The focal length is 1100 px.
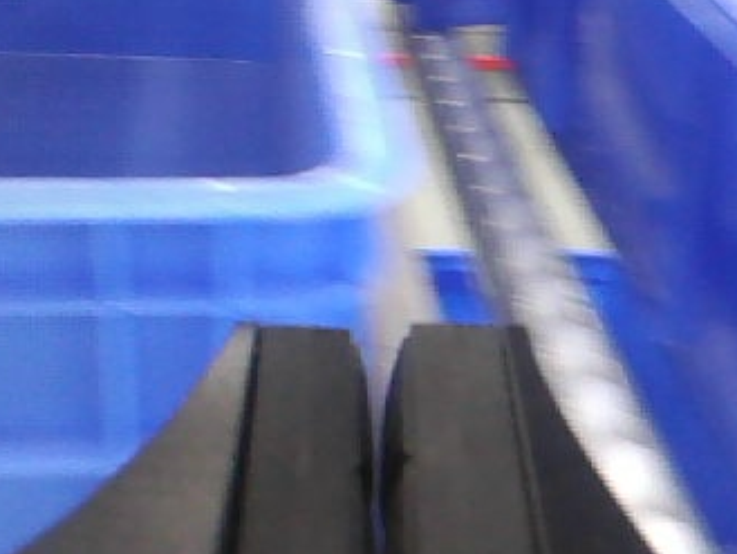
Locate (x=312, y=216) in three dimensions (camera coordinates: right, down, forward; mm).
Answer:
(-12, -13, 241)

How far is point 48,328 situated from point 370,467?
0.164m

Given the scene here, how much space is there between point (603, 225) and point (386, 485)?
1.517 ft

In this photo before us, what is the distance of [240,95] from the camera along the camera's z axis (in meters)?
0.612

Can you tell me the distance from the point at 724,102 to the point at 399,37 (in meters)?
0.395

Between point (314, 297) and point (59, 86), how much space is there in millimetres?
400

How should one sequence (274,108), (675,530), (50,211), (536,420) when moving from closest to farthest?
(536,420), (50,211), (675,530), (274,108)

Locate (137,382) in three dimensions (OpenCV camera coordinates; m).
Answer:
(-0.054, 0.024, 0.260)

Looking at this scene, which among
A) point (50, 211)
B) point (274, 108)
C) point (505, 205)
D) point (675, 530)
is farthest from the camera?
point (274, 108)

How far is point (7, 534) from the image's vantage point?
28.7 centimetres

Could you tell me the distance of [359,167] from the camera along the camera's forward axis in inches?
10.19

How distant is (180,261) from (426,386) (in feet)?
0.468

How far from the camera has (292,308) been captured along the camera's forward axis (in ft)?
0.844

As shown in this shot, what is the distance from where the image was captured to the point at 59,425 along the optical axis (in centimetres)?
26.5

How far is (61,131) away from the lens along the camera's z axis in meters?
0.566

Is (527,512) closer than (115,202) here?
Yes

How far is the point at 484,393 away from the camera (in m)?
0.108

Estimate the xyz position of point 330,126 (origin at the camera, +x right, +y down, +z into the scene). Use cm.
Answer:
(-1.0, -4.0, 29.1)

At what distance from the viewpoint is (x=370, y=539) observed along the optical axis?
0.092m

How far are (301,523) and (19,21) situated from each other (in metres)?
0.588

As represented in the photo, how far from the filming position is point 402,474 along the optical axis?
0.315 ft

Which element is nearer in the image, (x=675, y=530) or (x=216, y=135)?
(x=675, y=530)

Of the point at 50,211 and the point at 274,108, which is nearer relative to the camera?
the point at 50,211
